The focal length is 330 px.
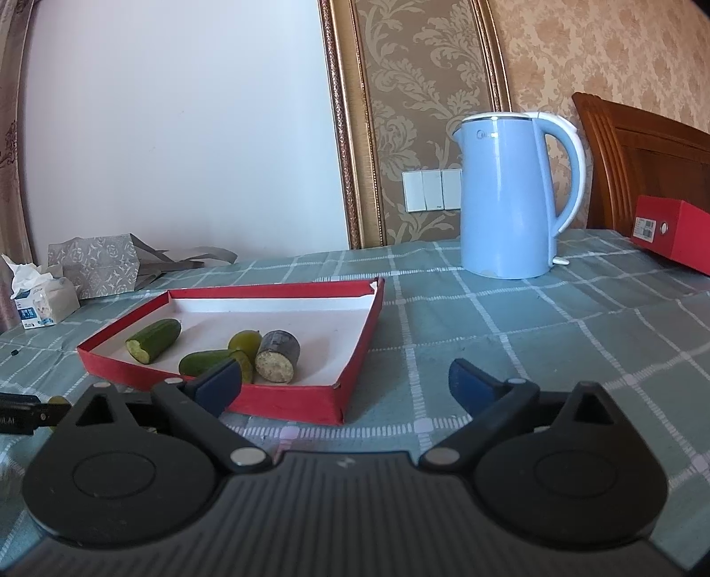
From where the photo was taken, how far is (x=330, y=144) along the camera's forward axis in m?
0.75

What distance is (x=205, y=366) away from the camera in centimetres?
24.1

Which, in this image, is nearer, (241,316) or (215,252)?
(241,316)

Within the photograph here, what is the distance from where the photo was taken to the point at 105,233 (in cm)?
84.9

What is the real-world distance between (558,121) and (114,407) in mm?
496

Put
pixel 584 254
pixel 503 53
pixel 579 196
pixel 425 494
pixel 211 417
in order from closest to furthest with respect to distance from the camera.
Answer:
pixel 425 494, pixel 211 417, pixel 579 196, pixel 584 254, pixel 503 53

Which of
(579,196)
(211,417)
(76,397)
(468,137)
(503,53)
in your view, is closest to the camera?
(211,417)

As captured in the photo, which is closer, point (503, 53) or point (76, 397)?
point (76, 397)

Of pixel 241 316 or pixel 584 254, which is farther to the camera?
pixel 584 254

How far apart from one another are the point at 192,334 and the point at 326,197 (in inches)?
20.71

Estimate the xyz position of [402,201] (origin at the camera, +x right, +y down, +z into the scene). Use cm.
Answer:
(12.6, -17.2, 70.2)

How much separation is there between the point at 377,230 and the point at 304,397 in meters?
0.56

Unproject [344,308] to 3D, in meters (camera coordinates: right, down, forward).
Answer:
(-0.001, 0.031, 0.376)

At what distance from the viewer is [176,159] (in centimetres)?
77.5

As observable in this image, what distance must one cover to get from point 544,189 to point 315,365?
1.229 feet

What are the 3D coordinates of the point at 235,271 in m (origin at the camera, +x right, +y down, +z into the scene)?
(-0.209, -0.017, 0.612)

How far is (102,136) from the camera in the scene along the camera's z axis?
2.465ft

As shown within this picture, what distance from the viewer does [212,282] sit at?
0.56 meters

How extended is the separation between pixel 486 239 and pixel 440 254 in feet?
0.41

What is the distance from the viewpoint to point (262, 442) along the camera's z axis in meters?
0.20

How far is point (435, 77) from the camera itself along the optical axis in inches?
24.10

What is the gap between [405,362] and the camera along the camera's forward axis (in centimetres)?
27.2

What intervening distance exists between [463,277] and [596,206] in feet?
1.75
